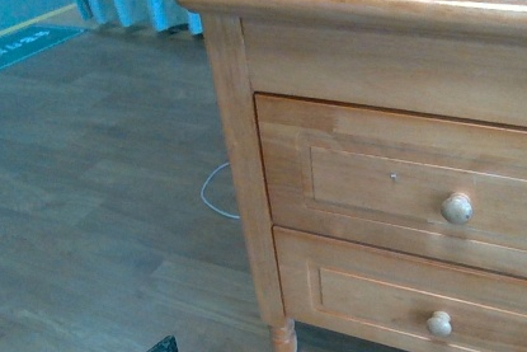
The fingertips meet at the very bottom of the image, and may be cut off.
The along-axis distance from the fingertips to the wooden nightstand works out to 12 in.
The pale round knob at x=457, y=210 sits 13 in from the gripper's fingertips.
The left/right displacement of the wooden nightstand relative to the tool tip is 4 in to the right.
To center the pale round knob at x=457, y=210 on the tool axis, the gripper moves 4 in to the right and 5 in down.
